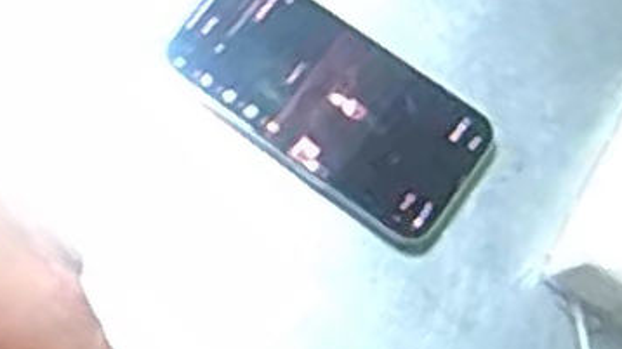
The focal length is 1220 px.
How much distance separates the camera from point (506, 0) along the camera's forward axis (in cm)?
57.7

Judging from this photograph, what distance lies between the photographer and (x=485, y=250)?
0.544 m

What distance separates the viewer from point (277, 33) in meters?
0.552

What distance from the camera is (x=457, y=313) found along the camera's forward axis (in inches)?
21.24

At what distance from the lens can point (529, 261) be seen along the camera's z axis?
1.785 feet

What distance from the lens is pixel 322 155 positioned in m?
0.535

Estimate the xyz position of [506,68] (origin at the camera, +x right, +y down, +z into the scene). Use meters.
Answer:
(0.090, -0.049, 0.565)

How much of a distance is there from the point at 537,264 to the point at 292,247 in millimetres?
108

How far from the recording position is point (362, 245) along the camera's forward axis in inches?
21.56

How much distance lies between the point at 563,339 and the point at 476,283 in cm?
4.3

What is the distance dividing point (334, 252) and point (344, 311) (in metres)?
0.027

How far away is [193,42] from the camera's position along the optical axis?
1.782ft

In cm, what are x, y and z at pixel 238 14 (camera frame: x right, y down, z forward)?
(-3.3, -7.3, 55.3)

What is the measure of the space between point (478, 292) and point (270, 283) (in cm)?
9.1

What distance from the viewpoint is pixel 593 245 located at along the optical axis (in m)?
0.491

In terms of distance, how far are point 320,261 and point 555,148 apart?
0.118 metres

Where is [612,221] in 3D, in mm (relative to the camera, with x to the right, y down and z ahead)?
(118, 18, 488)

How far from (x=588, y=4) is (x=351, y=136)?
0.441 feet
